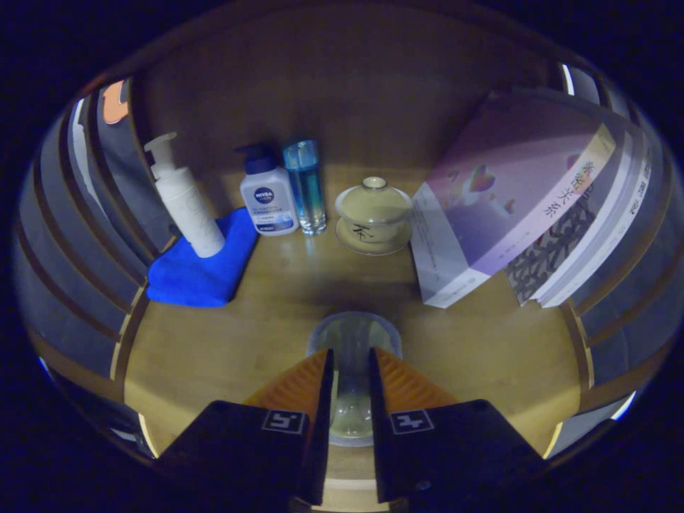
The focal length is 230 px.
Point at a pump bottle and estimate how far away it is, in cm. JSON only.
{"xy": [267, 194], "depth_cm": 23.0}
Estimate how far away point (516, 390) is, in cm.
13.1
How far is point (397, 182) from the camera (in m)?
0.263
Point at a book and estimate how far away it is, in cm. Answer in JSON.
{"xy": [504, 192], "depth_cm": 13.6}
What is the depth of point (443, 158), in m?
0.226
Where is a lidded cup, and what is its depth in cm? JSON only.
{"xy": [375, 206], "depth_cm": 22.0}
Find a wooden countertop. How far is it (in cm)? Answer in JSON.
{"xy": [210, 342], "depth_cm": 17.8}
